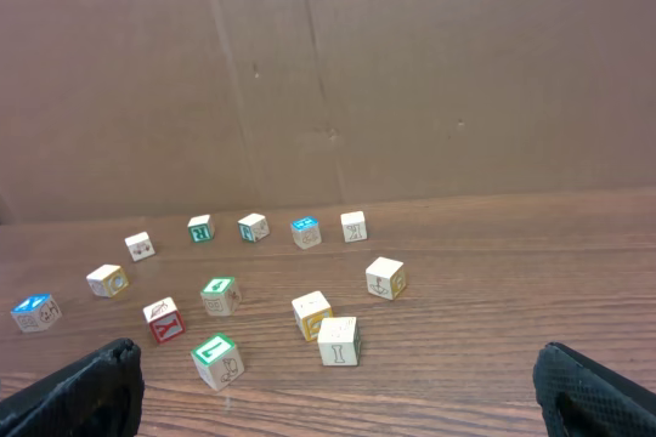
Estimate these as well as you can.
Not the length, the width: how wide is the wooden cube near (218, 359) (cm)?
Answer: 3.6 cm
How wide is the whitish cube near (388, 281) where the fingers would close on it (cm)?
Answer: 4.1 cm
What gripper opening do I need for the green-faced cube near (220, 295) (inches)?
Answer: 1.6 in
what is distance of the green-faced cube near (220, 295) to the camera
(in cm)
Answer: 41.7 cm
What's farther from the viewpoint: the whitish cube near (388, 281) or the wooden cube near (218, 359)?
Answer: The whitish cube
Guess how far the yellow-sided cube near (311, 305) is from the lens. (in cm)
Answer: 37.4 cm
